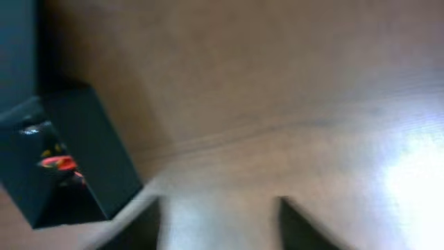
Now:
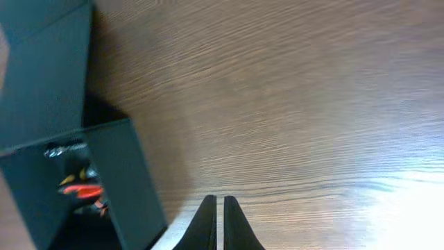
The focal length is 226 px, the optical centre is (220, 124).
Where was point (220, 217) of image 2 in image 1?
[187, 169]
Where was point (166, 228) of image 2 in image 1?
[142, 187]
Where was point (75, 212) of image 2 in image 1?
[60, 184]
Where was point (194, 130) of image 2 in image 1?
[150, 90]
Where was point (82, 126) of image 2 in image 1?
[37, 94]
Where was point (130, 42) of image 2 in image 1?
[76, 10]
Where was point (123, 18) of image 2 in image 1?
out of view
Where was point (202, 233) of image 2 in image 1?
on the gripper
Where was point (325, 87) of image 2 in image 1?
[259, 30]
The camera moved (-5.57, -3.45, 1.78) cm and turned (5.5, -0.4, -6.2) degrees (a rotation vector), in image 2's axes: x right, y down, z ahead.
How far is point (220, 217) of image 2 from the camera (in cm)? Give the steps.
In image 1: (187, 169)
Lens distortion: small
Without the rotation = (187, 169) rotated by (-5.5, 0.4, 6.2) degrees = (182, 188)
Disparity in x = 182 - 220 = -38 px
Pixels from centre = 182 - 220 = -38 px
Depth = (focal length · move right - pixels from centre · move ahead) / disparity = (226 · (-5.57) - (-38) · 1.78) / (-38) = (-1258.82 - (-67.64)) / (-38) = -1191.18 / (-38) = 31.3 cm
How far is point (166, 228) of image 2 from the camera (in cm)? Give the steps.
In image 1: (142, 187)
Lens distortion: small
Without the rotation = (142, 187) rotated by (-5.5, 0.4, 6.2) degrees = (134, 202)
Disparity in x = 134 - 166 = -32 px
Pixels from centre = 134 - 220 = -86 px
Depth = (focal length · move right - pixels from centre · move ahead) / disparity = (226 · (-5.57) - (-86) · 1.78) / (-32) = (-1258.82 - (-153.08)) / (-32) = -1105.74 / (-32) = 34.6 cm
